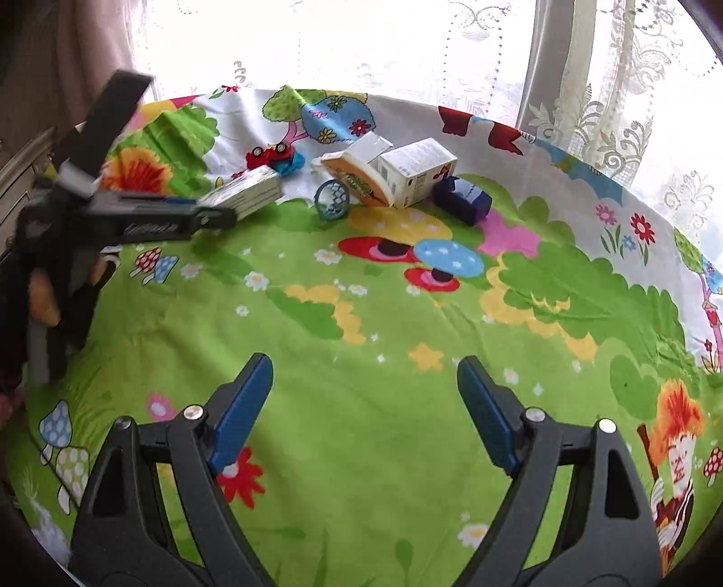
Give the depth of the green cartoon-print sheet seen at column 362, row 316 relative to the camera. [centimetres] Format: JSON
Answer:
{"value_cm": 17.1}
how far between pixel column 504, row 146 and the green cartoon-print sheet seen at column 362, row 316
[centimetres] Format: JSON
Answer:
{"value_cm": 24.1}
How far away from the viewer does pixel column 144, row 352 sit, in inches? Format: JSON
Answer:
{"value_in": 5.6}
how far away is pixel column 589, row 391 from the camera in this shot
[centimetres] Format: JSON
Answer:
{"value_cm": 12.9}
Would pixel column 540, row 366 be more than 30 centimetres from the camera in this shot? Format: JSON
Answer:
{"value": false}
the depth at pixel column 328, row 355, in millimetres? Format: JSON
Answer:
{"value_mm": 152}
